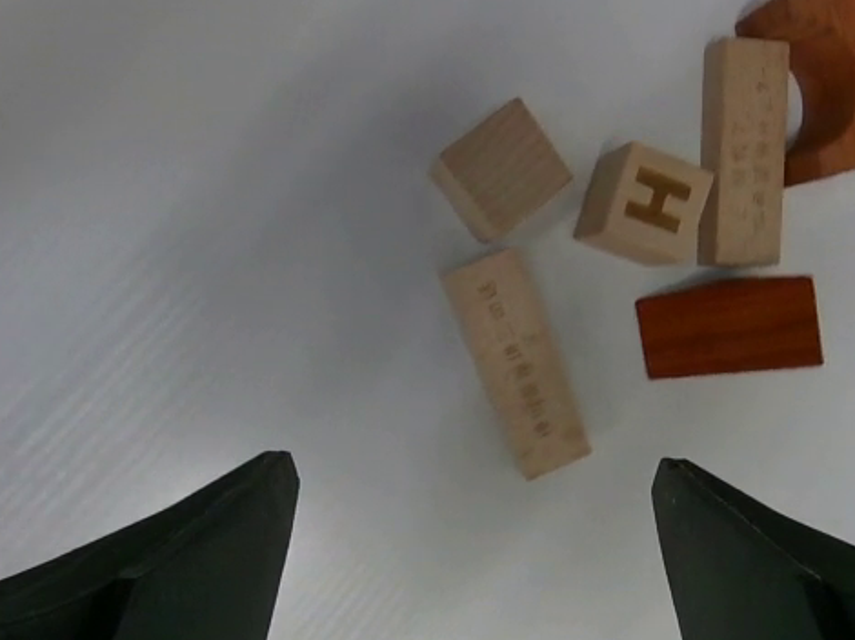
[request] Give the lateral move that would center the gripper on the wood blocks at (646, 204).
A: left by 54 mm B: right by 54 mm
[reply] B
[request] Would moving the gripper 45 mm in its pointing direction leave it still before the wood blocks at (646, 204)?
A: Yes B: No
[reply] A
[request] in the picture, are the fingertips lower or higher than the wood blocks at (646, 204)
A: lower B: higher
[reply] A
